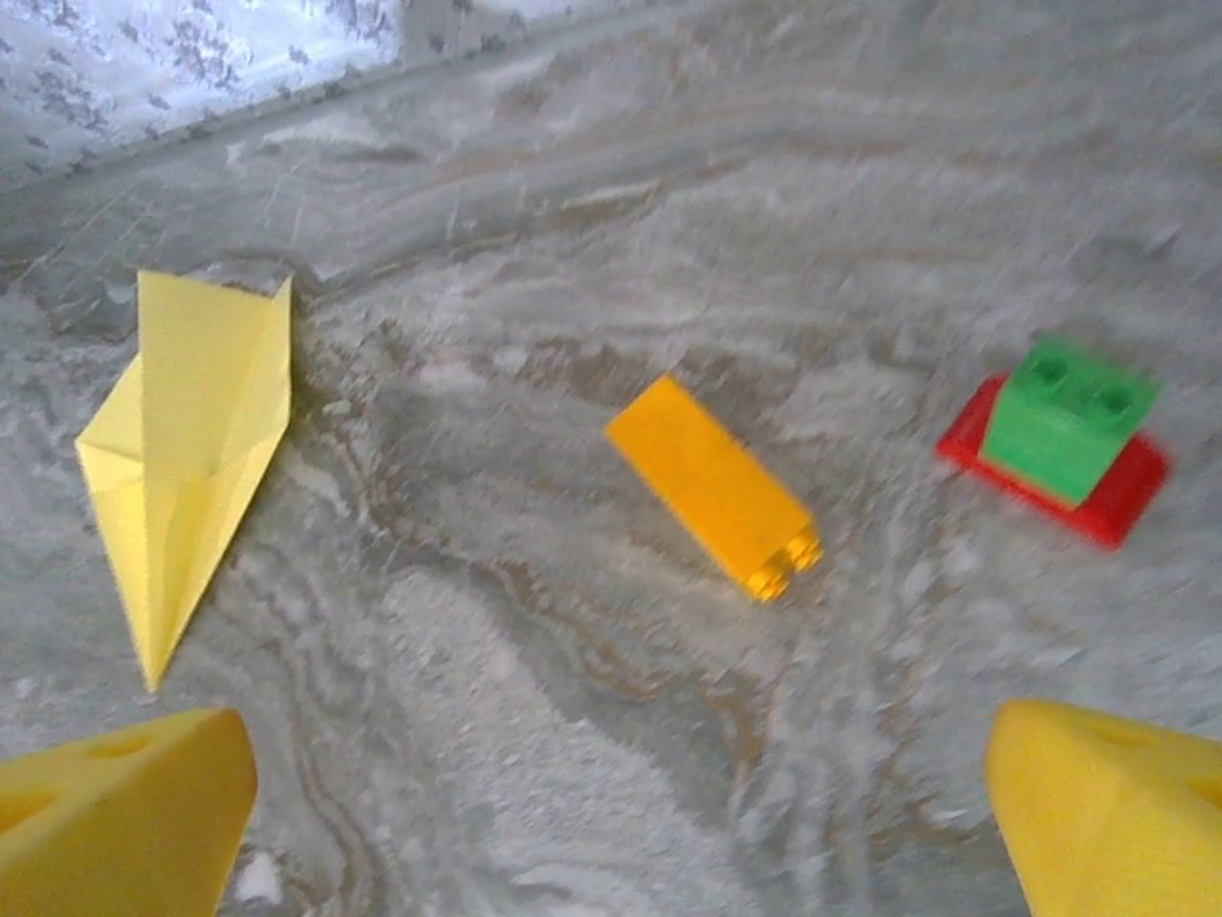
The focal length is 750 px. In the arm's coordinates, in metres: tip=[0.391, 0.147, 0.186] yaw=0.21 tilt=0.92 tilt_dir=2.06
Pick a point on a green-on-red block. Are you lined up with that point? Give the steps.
Green-on-red block: at (1060, 440)
Going straight down, the gripper lands at: (808, 773)
Gap right in the image: about 0.084 m
Gap up in the image: about 0.079 m
Image right, in the arm's axes = (cos(yaw), sin(yaw)) = (cos(0.21), sin(0.21)) = (0.978, 0.208)
Image up, in the arm's axes = (-sin(yaw), cos(yaw)) = (-0.208, 0.978)
Move = gap right * image right + gap up * image up = 0.084 * (0.978, 0.208) + 0.079 * (-0.208, 0.978) = (0.066, 0.095) m
Goal = tip + move = (0.391, 0.147) + (0.066, 0.095) = (0.457, 0.242) m
Length of the move = sqrt(0.066^2 + 0.095^2) = 0.116 m
Lined up (within 0.02 m)? 0.116 >= 0.02, so no
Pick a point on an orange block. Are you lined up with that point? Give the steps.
Orange block: at (716, 486)
Going straight down, the gripper lands at: (808, 773)
Gap right in the image: about -0.015 m
Gap up in the image: about 0.090 m
Image right, in the arm's axes = (cos(yaw), sin(yaw)) = (cos(0.21), sin(0.21)) = (0.978, 0.208)
Image up, in the arm's axes = (-sin(yaw), cos(yaw)) = (-0.208, 0.978)
Move = gap right * image right + gap up * image up = -0.015 * (0.978, 0.208) + 0.090 * (-0.208, 0.978) = (-0.033, 0.085) m
Goal = tip + move = (0.391, 0.147) + (-0.033, 0.085) = (0.358, 0.232) m
Length of the move = sqrt((-0.033)^2 + 0.085^2) = 0.091 m
Lined up (within 0.02 m)? 0.091 >= 0.02, so no
